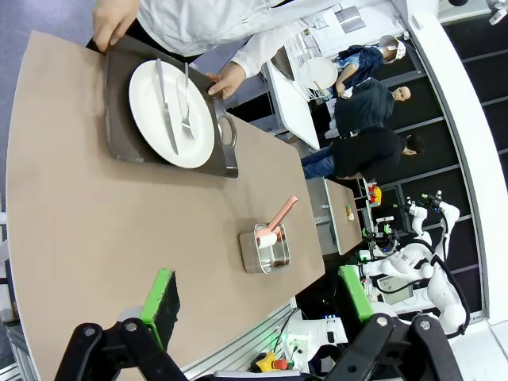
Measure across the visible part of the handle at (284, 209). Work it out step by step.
Physical size ≈ 10.7 cm
Endpoints: (270, 229), (295, 196)
Size in pixels = √((295 − 270)² + (229 − 196)²) = 41 px
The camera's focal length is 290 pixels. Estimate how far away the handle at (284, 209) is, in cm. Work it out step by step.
Depth = focal length × physical size / size in pixels = 290 × 10.7 / 41 = 75.7 cm
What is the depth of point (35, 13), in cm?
101.4
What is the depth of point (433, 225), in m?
3.669
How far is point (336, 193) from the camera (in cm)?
246.0
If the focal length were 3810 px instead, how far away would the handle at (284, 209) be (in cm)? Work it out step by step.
Depth = focal length × physical size / size in pixels = 3810 × 10.7 / 41 = 994.3 cm
